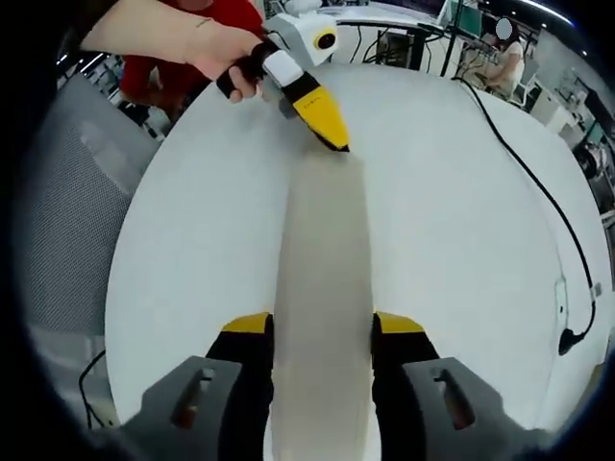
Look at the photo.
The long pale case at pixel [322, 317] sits 10.0cm from the camera.
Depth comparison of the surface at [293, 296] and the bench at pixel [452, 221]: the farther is the bench at pixel [452, 221].
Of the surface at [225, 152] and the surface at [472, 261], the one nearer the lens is the surface at [472, 261].
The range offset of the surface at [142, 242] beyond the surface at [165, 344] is 4.8cm.
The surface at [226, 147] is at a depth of 21.6cm.
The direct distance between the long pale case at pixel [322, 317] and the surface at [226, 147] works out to 21.7cm.
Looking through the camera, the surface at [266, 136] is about 21.6cm away.
